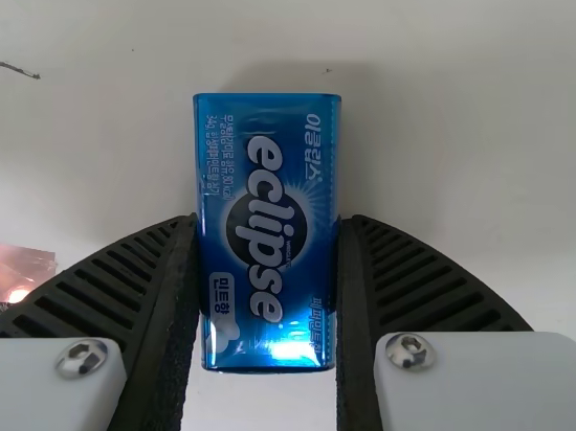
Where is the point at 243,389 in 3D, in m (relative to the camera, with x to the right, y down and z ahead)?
(-0.016, 0.061, 0.146)

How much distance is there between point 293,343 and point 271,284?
1.7cm

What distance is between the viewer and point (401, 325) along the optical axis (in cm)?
7.5

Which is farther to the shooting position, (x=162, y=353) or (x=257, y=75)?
(x=257, y=75)

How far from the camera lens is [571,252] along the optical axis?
0.436ft

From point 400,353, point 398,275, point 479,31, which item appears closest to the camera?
point 400,353

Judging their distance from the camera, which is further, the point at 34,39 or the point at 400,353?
the point at 34,39

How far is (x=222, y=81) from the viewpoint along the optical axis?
0.125m

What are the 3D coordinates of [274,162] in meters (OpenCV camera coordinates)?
(-0.003, -0.013, 0.100)

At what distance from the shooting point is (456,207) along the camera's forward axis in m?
0.131

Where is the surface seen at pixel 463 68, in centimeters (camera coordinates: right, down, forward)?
(5.4, -4.5, 12.3)

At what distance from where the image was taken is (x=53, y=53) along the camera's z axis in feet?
0.408

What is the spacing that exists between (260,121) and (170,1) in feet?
0.181

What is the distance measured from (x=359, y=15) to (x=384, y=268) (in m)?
0.078

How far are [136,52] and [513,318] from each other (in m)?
0.122

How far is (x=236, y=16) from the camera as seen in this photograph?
0.122 metres

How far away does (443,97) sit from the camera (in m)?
0.125

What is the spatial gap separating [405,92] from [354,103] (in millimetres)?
16

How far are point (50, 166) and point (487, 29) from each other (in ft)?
0.467

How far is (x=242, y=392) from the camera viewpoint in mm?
146

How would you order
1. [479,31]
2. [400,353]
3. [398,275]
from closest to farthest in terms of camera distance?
[400,353] < [398,275] < [479,31]

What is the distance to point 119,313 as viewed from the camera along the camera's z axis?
0.262 ft

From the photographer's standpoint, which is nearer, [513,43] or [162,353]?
[162,353]
